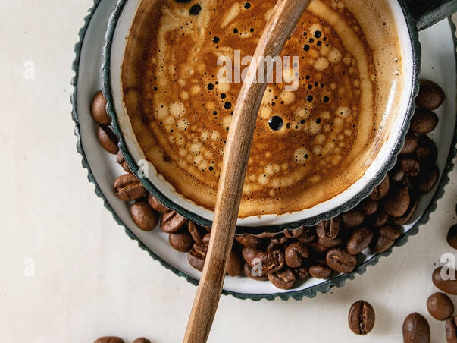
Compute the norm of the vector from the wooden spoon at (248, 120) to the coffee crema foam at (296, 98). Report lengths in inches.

1.6

